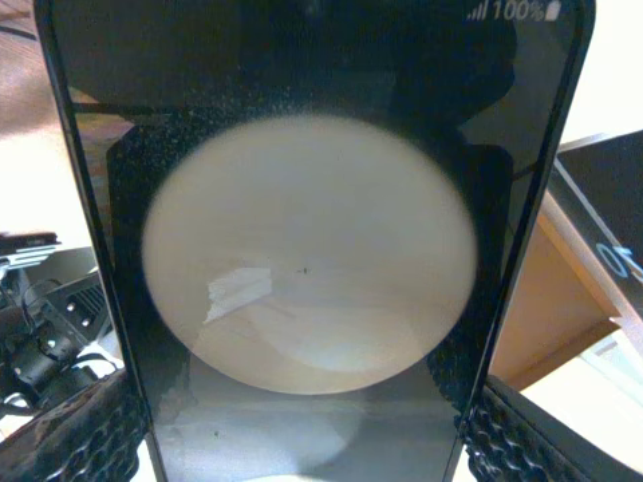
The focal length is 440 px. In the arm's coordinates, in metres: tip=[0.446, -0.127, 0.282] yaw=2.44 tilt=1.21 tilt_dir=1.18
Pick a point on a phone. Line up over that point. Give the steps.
Phone: at (314, 138)
Spot straight below the gripper: (308, 395)
Offset right in the image ≈ 0.031 m
Offset up in the image ≈ 0.028 m
Image right, in the arm's axes = (cos(yaw), sin(yaw)) = (cos(2.44), sin(2.44)) = (-0.764, 0.645)
Image up, in the arm's axes = (-sin(yaw), cos(yaw)) = (-0.645, -0.764)
Move = offset right × image right + offset up × image up = 0.031 × (-0.764, 0.645) + 0.028 × (-0.645, -0.764) = (-0.042, -0.001) m
Target = tip + move = (0.446, -0.127) + (-0.042, -0.001) = (0.404, -0.128) m
Length of the move = √((-0.042)² + (-0.001)²) = 0.042 m
Lined up before moving (within 0.02 m)? 0.042 ≥ 0.02, so no
